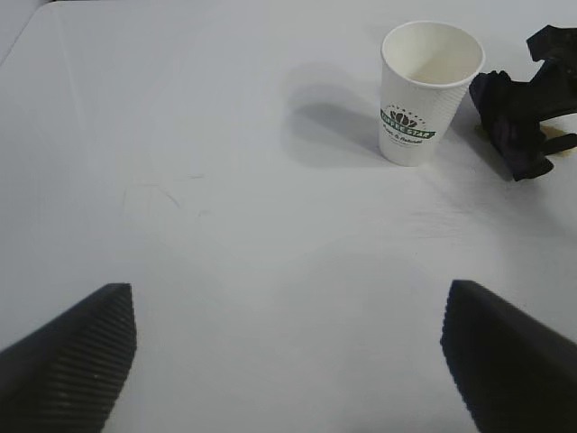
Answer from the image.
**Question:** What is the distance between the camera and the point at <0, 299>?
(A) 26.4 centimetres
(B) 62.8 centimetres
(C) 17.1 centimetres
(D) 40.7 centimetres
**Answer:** D

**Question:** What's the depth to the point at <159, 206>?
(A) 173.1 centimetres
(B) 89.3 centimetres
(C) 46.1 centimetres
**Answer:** C

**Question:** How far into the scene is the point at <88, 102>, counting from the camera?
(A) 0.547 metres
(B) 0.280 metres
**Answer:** A

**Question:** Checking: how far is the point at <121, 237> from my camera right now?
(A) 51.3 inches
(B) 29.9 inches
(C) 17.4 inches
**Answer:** C

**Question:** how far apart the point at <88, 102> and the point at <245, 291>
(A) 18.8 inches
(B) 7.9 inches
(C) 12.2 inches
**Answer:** C

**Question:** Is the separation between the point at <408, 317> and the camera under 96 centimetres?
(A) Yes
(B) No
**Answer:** A

